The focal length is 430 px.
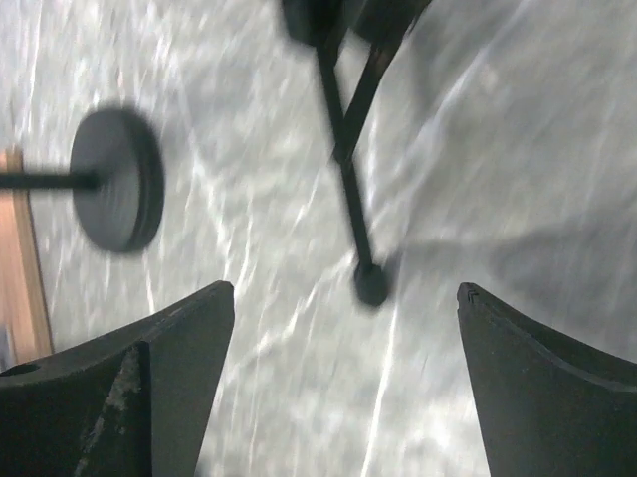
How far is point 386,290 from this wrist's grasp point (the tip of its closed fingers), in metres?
0.042

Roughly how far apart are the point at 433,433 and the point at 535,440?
0.107m

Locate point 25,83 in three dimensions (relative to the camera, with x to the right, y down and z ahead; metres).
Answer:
(-0.280, -0.149, 0.440)

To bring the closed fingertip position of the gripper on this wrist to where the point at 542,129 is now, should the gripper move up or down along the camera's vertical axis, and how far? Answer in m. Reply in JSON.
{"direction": "up", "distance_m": 0.055}

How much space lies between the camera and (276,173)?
0.226 m

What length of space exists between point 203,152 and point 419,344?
0.557 feet

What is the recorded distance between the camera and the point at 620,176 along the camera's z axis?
126 millimetres

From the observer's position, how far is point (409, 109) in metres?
0.172

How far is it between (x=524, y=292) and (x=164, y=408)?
4.71 inches

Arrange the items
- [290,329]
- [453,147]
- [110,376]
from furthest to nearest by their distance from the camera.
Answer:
[290,329]
[453,147]
[110,376]

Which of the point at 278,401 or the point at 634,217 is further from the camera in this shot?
the point at 278,401

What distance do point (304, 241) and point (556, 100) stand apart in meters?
0.127

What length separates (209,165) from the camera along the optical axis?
0.858 feet

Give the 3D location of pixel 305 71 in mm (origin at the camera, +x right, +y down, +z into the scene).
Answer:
(-6, -80, 207)

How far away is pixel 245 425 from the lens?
0.855 ft

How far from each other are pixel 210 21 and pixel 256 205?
0.110 metres

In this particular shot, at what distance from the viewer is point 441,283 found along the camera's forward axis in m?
0.169

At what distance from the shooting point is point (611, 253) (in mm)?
129

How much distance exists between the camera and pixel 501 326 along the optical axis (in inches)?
3.89

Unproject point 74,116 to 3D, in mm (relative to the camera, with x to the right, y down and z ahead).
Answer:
(-201, -101, 376)

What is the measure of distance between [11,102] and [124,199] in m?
0.276

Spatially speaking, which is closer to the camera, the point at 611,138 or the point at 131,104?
the point at 611,138

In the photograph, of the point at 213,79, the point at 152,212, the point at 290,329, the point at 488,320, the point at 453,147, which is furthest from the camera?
the point at 152,212

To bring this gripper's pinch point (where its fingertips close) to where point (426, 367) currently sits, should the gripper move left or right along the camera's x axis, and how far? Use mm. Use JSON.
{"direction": "right", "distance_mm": 36}

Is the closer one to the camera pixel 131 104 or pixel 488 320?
pixel 488 320

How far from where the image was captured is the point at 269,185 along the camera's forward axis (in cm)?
23.0

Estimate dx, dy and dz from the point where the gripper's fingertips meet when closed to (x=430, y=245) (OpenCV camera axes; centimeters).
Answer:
(3.6, -1.5, 2.2)
